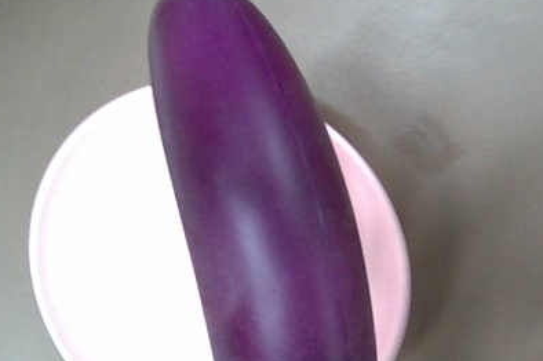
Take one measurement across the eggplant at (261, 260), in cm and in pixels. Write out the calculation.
Real size ≈ 3.7 cm
Edge pixels: (195, 274), (359, 240)
Apparent size = √((359 - 195)² + (274 - 240)²) = 167 px
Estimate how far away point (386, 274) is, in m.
0.268
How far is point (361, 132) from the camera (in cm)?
27.1
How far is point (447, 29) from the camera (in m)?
0.255
